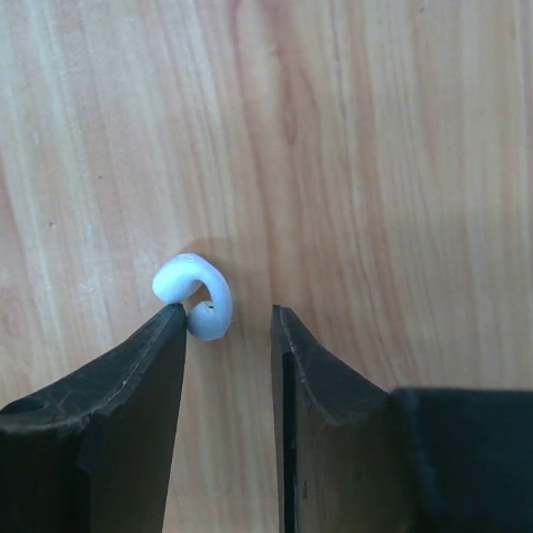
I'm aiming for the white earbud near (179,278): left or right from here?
left

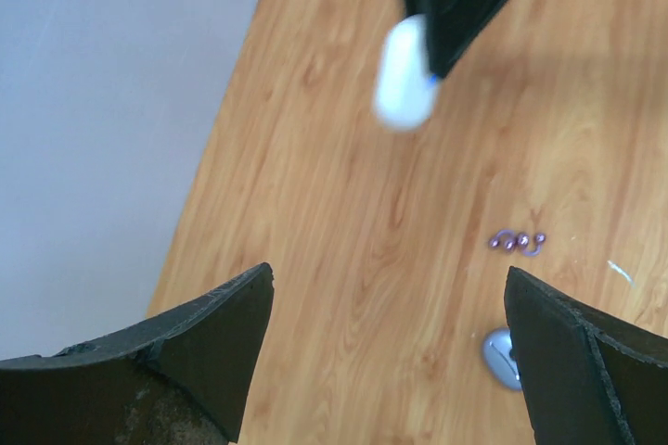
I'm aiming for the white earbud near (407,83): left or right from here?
right

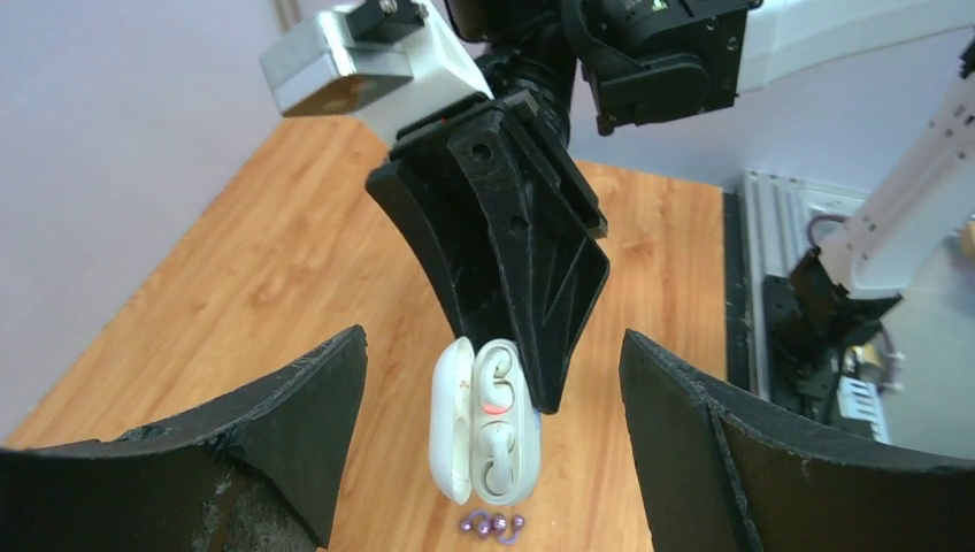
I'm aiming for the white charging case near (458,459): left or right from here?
left

